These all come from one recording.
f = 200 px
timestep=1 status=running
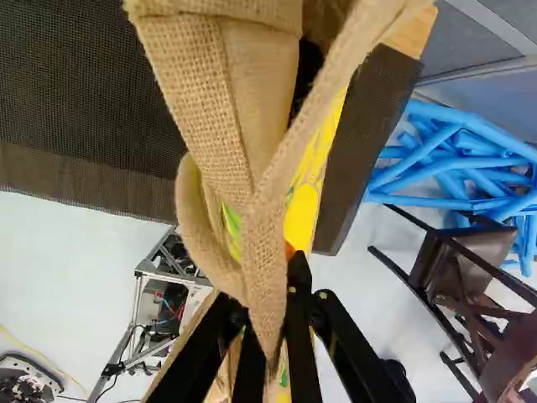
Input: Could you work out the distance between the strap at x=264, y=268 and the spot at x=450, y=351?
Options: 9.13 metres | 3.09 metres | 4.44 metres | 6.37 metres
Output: 3.09 metres
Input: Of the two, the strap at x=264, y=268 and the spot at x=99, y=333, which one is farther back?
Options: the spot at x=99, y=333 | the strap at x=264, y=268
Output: the spot at x=99, y=333
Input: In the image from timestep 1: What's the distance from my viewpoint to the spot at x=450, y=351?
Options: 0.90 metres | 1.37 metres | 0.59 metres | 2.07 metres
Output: 2.07 metres
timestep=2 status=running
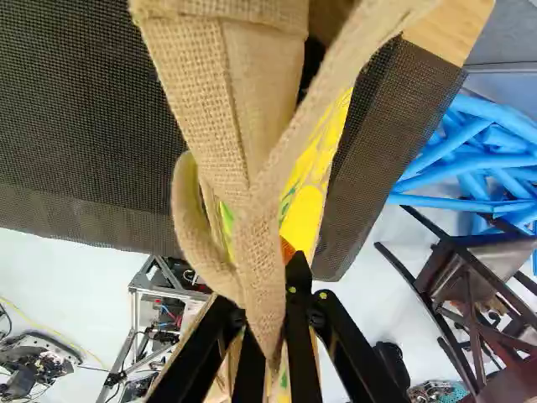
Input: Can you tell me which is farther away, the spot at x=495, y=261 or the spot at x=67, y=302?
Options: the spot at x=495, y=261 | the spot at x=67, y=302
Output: the spot at x=67, y=302
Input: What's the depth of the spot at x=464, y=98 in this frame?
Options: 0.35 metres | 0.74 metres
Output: 0.74 metres
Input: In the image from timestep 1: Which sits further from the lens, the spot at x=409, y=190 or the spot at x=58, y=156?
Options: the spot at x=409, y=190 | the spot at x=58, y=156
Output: the spot at x=409, y=190
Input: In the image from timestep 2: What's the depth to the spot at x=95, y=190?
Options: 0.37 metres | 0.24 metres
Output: 0.37 metres
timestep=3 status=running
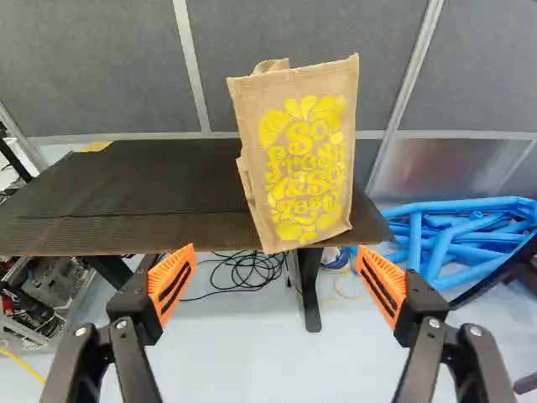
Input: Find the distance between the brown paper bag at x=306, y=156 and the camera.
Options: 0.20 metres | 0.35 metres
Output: 0.35 metres
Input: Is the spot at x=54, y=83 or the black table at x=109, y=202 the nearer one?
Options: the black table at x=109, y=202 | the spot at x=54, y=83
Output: the black table at x=109, y=202
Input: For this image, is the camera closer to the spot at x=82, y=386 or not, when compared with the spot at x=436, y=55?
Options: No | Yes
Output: Yes
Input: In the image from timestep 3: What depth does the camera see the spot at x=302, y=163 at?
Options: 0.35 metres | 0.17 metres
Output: 0.35 metres
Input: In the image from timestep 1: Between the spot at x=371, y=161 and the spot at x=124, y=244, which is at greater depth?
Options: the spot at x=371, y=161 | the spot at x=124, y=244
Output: the spot at x=124, y=244
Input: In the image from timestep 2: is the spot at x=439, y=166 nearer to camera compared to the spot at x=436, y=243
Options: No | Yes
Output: Yes
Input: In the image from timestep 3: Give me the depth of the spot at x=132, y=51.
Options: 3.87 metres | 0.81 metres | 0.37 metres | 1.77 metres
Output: 0.81 metres
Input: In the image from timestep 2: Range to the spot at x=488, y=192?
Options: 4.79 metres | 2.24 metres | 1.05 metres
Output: 1.05 metres
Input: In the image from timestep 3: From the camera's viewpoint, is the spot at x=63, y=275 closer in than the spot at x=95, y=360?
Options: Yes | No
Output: No
